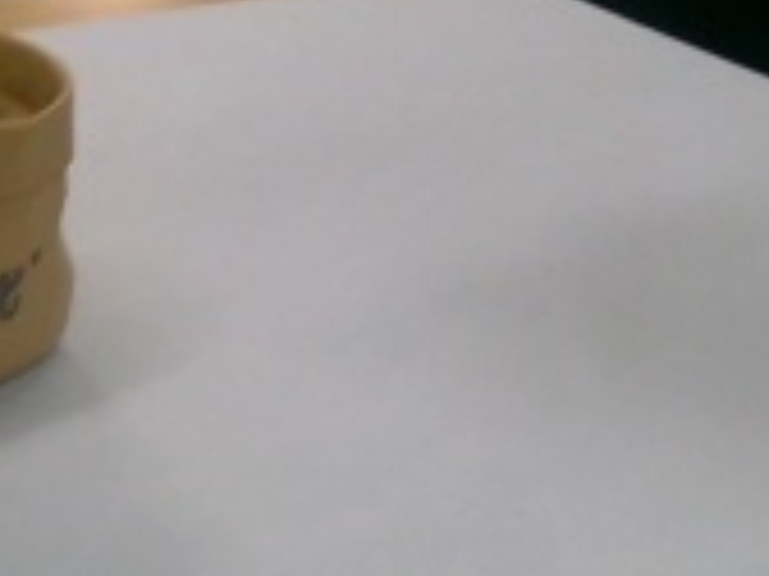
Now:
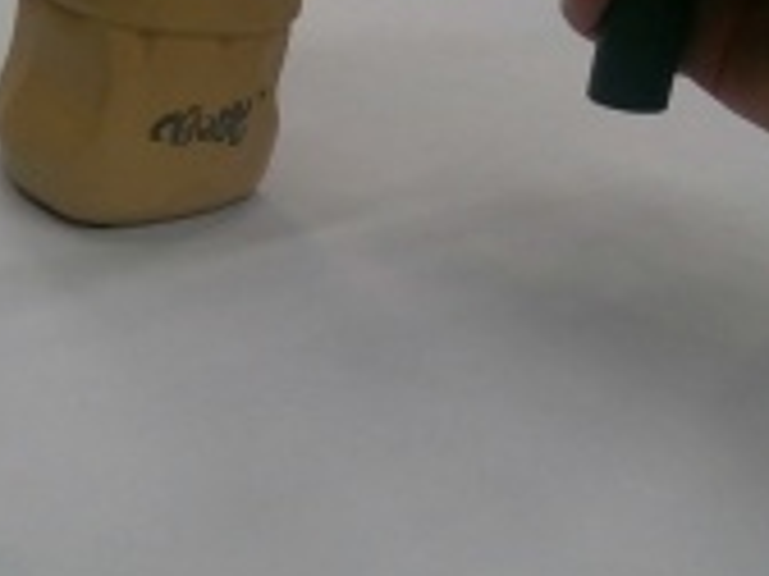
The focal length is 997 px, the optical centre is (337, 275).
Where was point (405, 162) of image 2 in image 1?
[246, 278]
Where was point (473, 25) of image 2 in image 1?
[351, 75]
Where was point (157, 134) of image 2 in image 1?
out of view
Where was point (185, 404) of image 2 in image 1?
out of view
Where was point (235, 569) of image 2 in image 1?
out of view
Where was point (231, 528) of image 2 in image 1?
out of view
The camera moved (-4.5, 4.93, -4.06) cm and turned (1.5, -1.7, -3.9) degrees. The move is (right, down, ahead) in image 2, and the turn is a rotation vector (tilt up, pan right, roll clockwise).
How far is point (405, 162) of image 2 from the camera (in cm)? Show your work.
Same point in image 1: (246, 278)
Lens distortion: small
With the camera's turn undone = (246, 278) rotated by (-1.5, 1.7, 3.9) degrees = (275, 299)
Parallax in y = 299 - 162 = 137 px
Pixels from centre = 299 - 275 = 24 px
Depth = (focal length · move down - pixels from centre · move ahead) / parallax = (997 · 4.93 - 24 · (-4.06)) / 137 = (4915.21 - (-97.44)) / 137 = 5012.65 / 137 = 36.6 cm
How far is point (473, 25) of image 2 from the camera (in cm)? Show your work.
Same point in image 1: (351, 75)
Lens distortion: small
With the camera's turn undone = (351, 75) rotated by (-1.5, 1.7, 3.9) degrees = (393, 104)
Parallax in x = 393 - 473 = -80 px
Pixels from centre = 393 - 337 = 56 px
Depth = (focal length · move right - pixels from centre · move ahead) / parallax = (997 · (-4.5) - 56 · (-4.06)) / (-80) = (-4486.5 - (-227.36)) / (-80) = -4259.14 / (-80) = 53.2 cm
